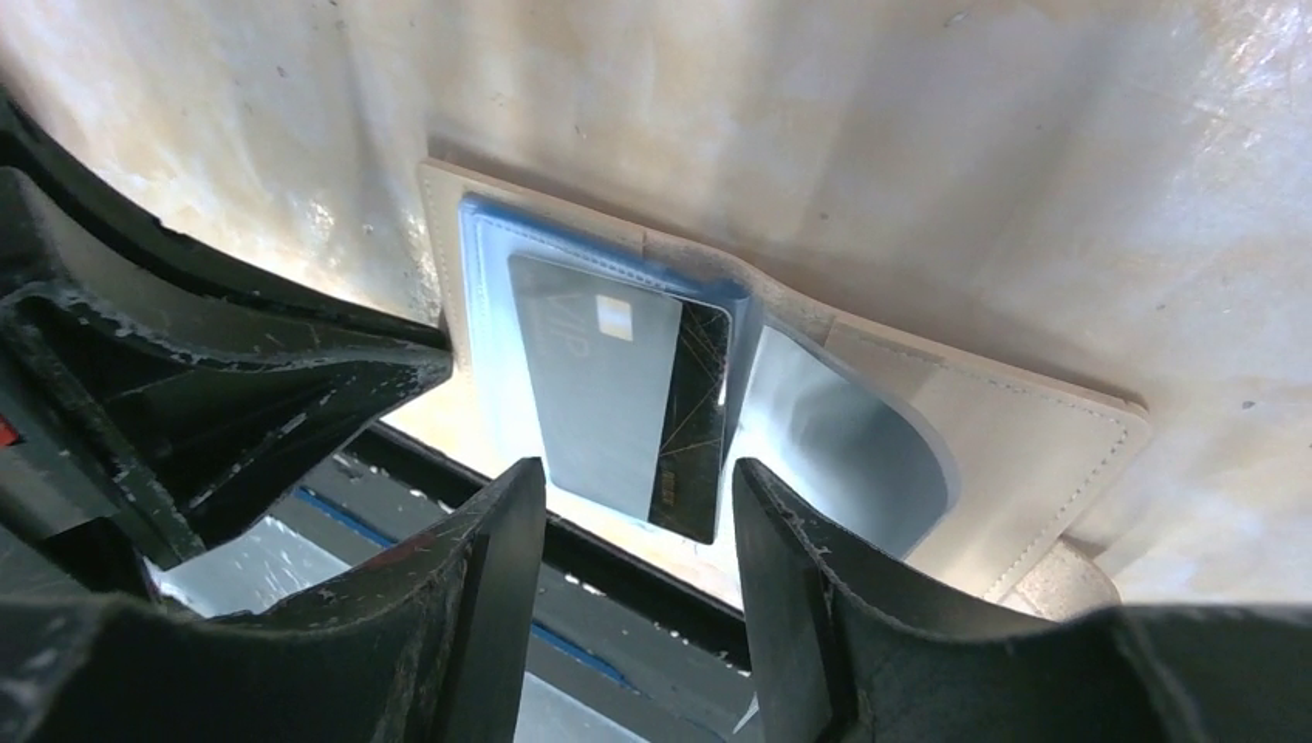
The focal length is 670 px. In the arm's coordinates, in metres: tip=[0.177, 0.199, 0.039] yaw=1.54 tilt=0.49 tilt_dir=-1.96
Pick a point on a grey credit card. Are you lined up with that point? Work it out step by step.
Grey credit card: pixel (599, 324)
Where the gripper would land: (672, 419)
Error right in the picture ≈ -0.018 m
Error up in the picture ≈ 0.023 m
Picture right, in the arm's axes = (cos(yaw), sin(yaw)) = (cos(1.54), sin(1.54)) = (0.031, 1.000)
Picture up, in the arm's axes = (-sin(yaw), cos(yaw)) = (-1.000, 0.031)
Move = error right · picture right + error up · picture up = -0.018 · (0.031, 1.000) + 0.023 · (-1.000, 0.031) = (-0.024, -0.017) m
Goal = tip + move = (0.177, 0.199) + (-0.024, -0.017) = (0.153, 0.182) m
Distance to move = √((-0.024)² + (-0.017)²) = 0.029 m
Lined up (within 0.02 m)? 0.029 ≥ 0.02, so no
